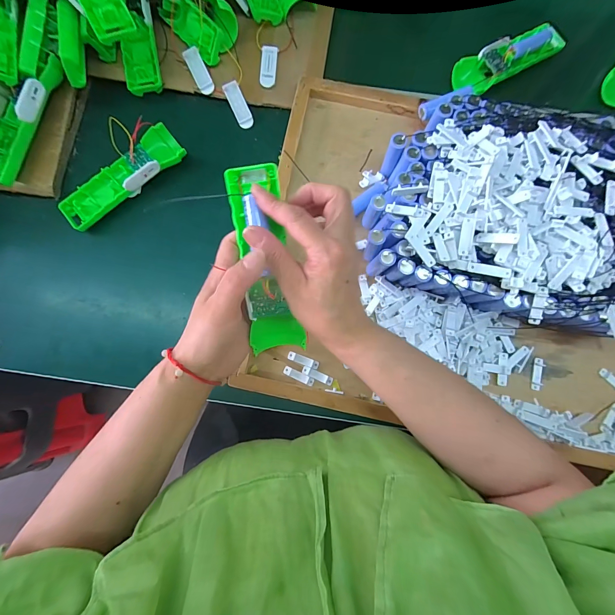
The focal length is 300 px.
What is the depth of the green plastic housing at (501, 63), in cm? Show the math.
Opposite edges: (452, 88), (559, 33)
True size ≈ 16.7 cm
Size in pixels = √((559 − 452)² + (88 − 33)²) = 120 px
Distance = focal length × true size ÷ size in pixels = 300 × 16.7 ÷ 120 = 41.8 cm
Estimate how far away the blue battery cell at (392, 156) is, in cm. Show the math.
Opposite edges: (401, 133), (385, 178)
True size ≈ 5.7 cm
Size in pixels = √((401 − 385)² + (178 − 133)²) = 48 px
Distance = focal length × true size ÷ size in pixels = 300 × 5.7 ÷ 48 = 35.6 cm
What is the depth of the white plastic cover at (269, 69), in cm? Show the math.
Opposite edges: (270, 45), (267, 88)
True size ≈ 5.8 cm
Size in pixels = √((270 − 267)² + (88 − 45)²) = 43 px
Distance = focal length × true size ÷ size in pixels = 300 × 5.8 ÷ 43 = 40.5 cm
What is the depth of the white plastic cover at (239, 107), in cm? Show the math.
Opposite edges: (228, 82), (249, 128)
True size ≈ 6.8 cm
Size in pixels = √((249 − 228)² + (128 − 82)²) = 51 px
Distance = focal length × true size ÷ size in pixels = 300 × 6.8 ÷ 51 = 40.0 cm
